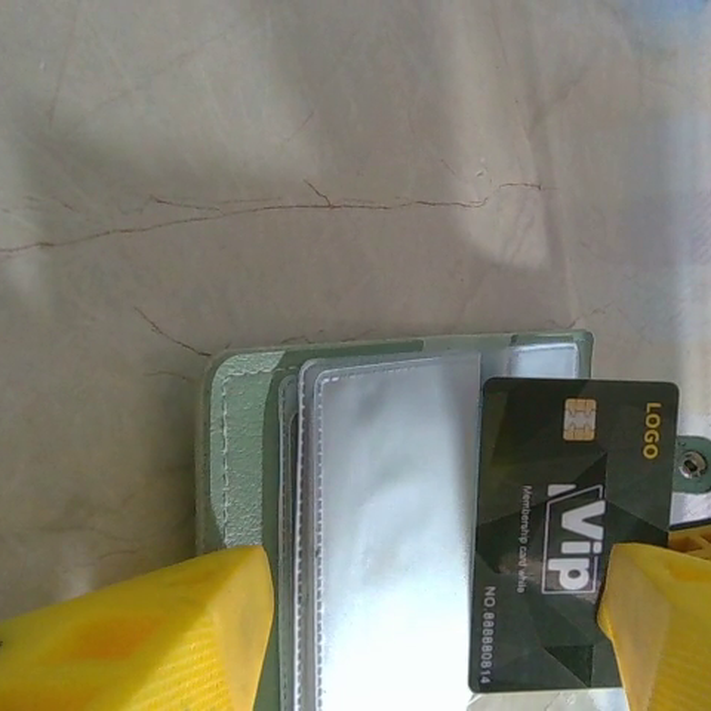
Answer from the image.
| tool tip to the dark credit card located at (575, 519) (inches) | 2.6 |
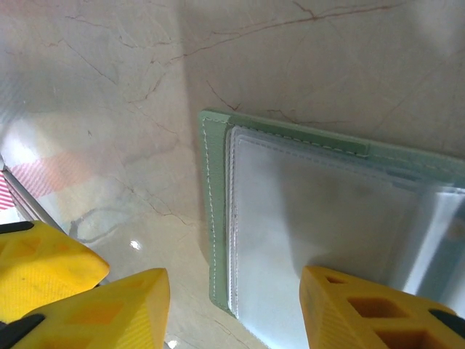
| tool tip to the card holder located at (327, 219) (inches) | 1.4 |
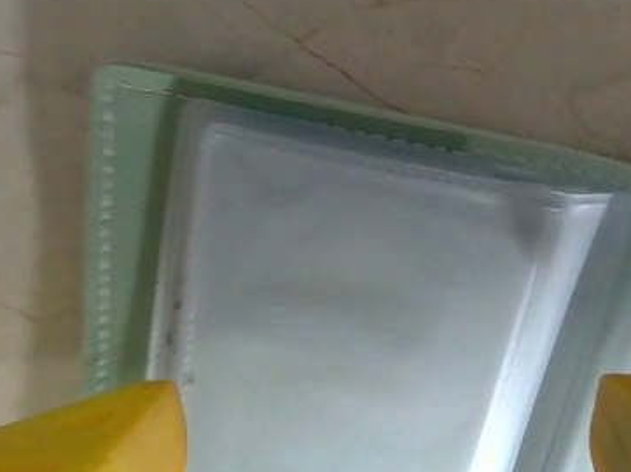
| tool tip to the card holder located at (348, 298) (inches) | 0.8 |
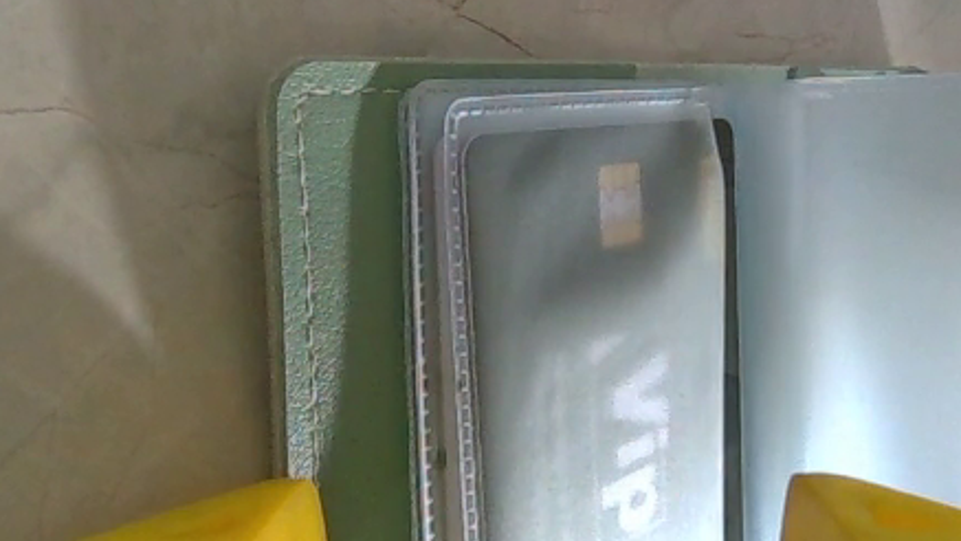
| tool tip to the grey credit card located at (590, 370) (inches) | 1.0 |
